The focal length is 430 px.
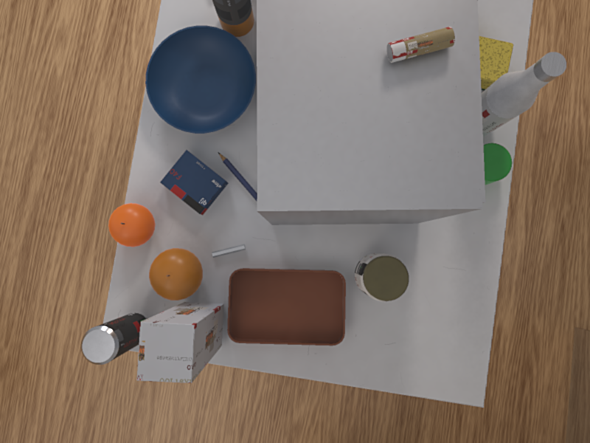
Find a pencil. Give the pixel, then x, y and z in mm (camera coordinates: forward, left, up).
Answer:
[239,176], at (733, 95, 76)

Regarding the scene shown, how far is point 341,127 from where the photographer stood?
1.578 feet

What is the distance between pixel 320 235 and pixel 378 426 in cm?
89.4

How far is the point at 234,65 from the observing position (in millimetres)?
744

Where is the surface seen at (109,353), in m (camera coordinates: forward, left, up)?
(0.593, 0.255, -0.181)

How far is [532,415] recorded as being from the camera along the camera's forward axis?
4.410 feet

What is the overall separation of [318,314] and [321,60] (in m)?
0.412

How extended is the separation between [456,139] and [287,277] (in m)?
0.365

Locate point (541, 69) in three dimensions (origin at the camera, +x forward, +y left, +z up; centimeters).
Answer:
(51.6, -29.5, 18.1)

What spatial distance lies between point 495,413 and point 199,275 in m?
1.143

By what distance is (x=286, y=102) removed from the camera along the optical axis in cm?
48.3

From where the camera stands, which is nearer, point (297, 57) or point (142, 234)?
point (297, 57)

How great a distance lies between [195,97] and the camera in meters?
0.749

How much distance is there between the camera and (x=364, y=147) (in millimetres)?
479

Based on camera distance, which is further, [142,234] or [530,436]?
[530,436]

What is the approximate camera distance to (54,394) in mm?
1363

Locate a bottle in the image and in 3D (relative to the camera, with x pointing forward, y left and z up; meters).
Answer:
(518, 91), at (0.572, -0.295, 0.172)

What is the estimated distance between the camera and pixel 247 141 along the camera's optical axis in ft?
2.450

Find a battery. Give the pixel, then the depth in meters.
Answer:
(420, 44), 0.465 meters

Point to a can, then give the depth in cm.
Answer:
(111, 339), 59.4 cm

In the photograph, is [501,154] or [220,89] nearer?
[501,154]
